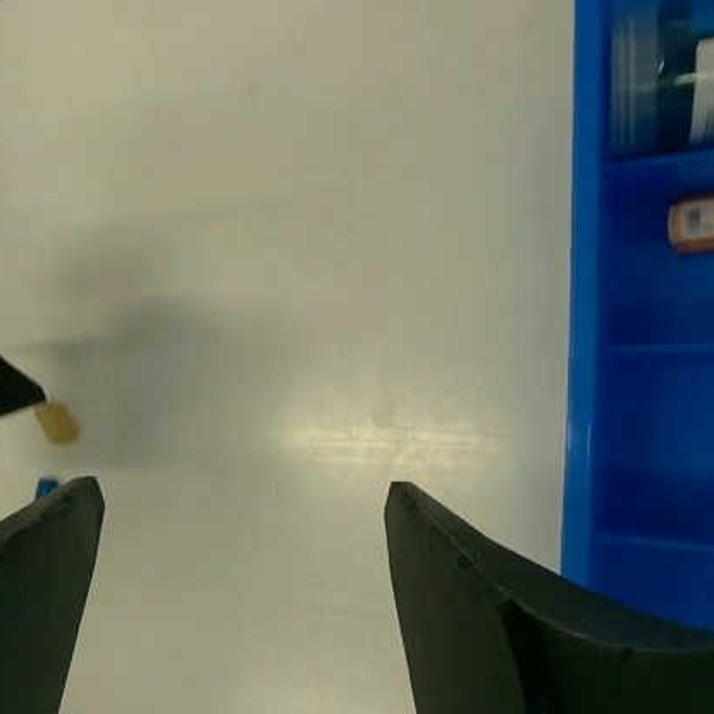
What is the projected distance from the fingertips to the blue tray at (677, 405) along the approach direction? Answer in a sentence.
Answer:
Along the gripper's pointing direction, the blue tray at (677, 405) lies ahead of the fingertips by 13.3 cm.
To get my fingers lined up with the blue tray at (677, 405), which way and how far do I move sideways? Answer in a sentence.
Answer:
The left-right offset of the blue tray at (677, 405) with respect to the end effector is 20.6 cm right.
